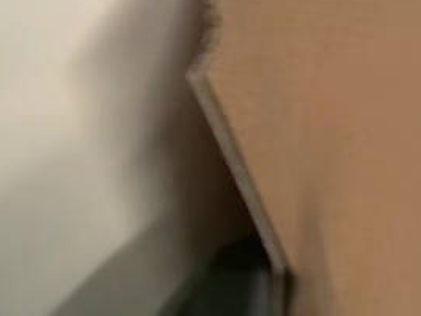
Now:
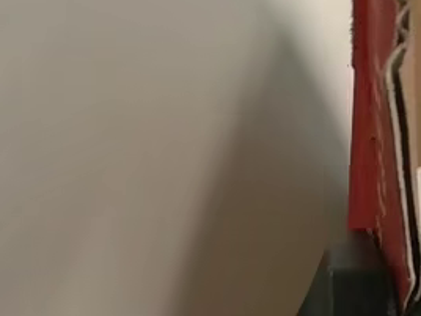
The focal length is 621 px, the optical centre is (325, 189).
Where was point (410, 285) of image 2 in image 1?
on the gripper
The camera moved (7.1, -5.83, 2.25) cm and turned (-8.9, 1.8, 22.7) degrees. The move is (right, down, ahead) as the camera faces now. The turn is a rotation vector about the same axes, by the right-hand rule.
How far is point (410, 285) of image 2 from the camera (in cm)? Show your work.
Same point in image 1: it moves with the camera, so can't triangulate
Depth by eye ≈ 6.9 cm
